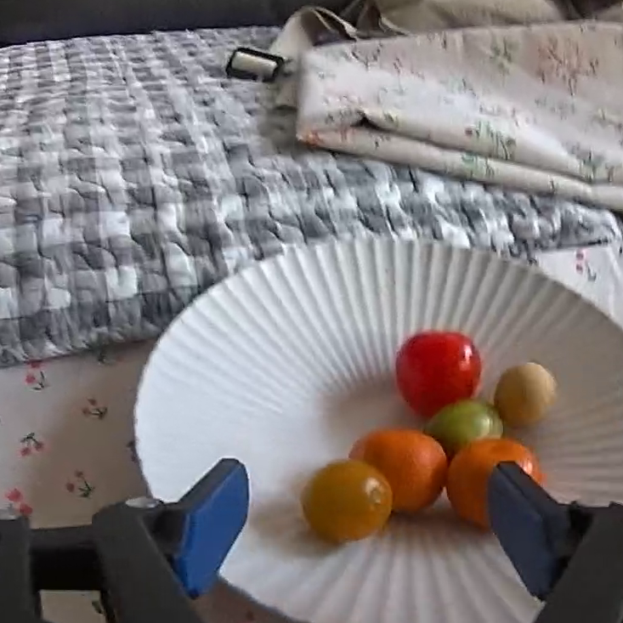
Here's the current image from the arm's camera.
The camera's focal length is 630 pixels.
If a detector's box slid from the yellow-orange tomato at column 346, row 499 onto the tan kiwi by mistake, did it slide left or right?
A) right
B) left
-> A)
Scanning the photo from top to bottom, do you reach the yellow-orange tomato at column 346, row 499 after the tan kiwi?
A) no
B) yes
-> B)
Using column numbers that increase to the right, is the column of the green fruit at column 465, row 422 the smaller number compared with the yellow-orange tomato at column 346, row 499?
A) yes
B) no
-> B)
